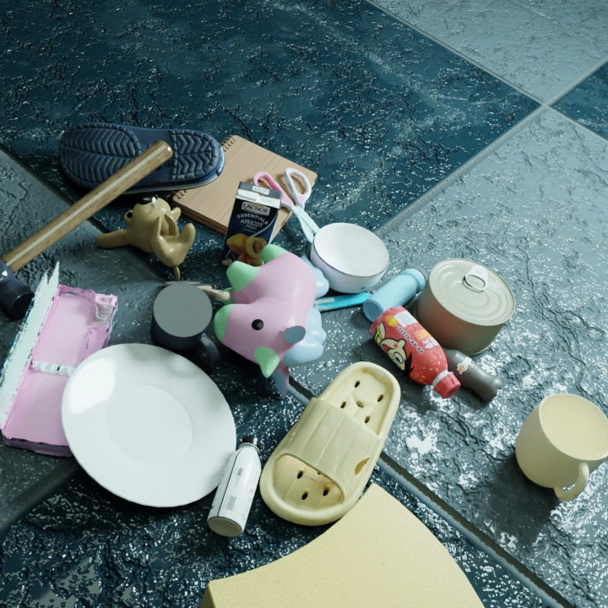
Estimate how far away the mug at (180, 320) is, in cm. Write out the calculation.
Edge pixels: (168, 285), (210, 370)
Physical span across the line of sight ≈ 11.7 cm
Span in pixels = sqrt((210 - 168)^2 + (370 - 285)^2) = 95 px
Focal length ≈ 770 px
Distance = focal length * physical span / span in pixels = 770 * 11.7 / 95 = 94.8 cm
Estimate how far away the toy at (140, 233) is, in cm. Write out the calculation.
Edge pixels: (97, 239), (180, 275)
Physical span across the line of sight ≈ 12.5 cm
Span in pixels = sqrt((180 - 97)^2 + (275 - 239)^2) = 90 px
Distance = focal length * physical span / span in pixels = 770 * 12.5 / 90 = 106.9 cm
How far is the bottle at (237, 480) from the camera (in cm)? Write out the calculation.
Edge pixels: (254, 436), (222, 536)
Physical span across the line of sight ≈ 11.7 cm
Span in pixels = sqrt((254 - 222)^2 + (536 - 436)^2) = 105 px
Distance = focal length * physical span / span in pixels = 770 * 11.7 / 105 = 85.8 cm
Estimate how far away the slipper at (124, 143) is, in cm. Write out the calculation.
Edge pixels: (58, 152), (224, 166)
Physical span across the line of sight ≈ 24.9 cm
Span in pixels = sqrt((224 - 58)^2 + (166 - 152)^2) = 167 px
Distance = focal length * physical span / span in pixels = 770 * 24.9 / 167 = 114.8 cm
